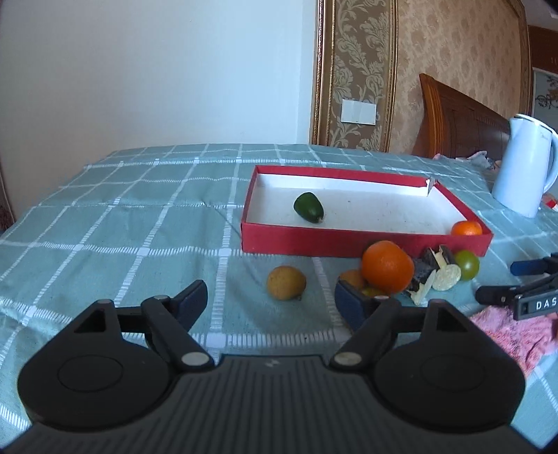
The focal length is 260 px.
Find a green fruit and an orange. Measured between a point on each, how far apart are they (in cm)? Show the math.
Green fruit: at (307, 205), depth ≈ 30.0 cm
Orange: at (388, 268), depth ≈ 16.9 cm
Gap in the image plane ≈ 6.6 cm
Depth gap = 30.0 - 16.9 = 13.1 cm
Straight-line distance = sqrt(gap in the image plane^2 + depth gap^2) = sqrt(6.6^2 + 13.1^2) = 14.7 cm
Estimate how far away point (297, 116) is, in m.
0.933
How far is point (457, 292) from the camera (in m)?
0.204
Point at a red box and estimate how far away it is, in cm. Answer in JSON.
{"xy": [392, 202], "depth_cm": 37.7}
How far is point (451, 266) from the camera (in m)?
0.196
